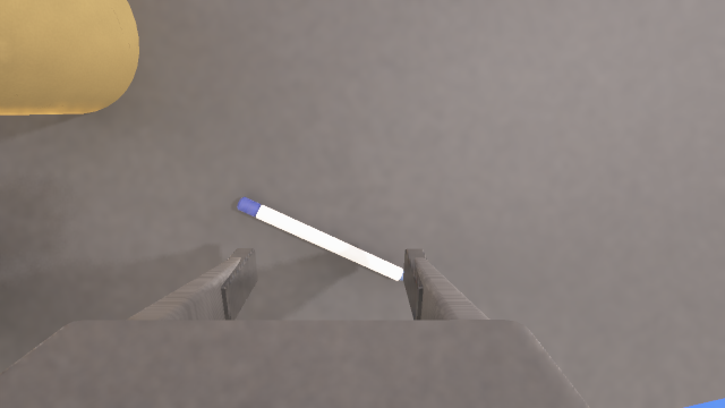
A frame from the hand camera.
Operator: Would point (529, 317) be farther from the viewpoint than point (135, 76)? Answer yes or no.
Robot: yes
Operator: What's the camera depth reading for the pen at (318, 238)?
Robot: It's 17.2 cm away.
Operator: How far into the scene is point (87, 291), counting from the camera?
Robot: 18.3 cm from the camera.
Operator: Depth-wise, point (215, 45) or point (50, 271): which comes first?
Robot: Point (215, 45), by the look of it.
